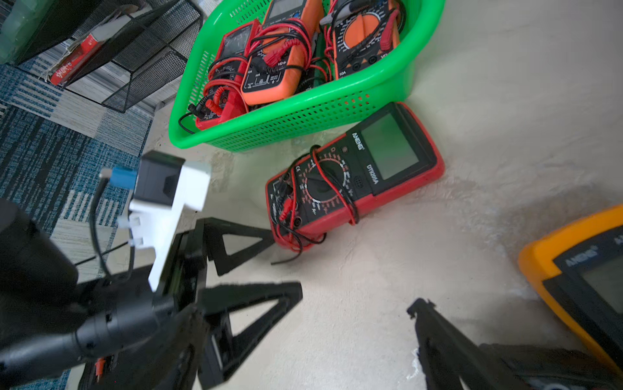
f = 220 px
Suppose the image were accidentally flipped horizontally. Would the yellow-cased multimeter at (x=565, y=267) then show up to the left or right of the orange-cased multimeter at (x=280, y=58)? Left.
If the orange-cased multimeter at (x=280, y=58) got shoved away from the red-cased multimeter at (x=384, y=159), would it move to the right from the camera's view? No.
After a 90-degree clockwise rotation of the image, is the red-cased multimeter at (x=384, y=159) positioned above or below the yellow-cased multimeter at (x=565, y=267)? Above.
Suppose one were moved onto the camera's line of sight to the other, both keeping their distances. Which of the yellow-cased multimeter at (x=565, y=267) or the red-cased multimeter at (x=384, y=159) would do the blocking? The yellow-cased multimeter.
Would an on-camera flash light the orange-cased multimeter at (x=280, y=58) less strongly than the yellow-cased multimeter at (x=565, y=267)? Yes.
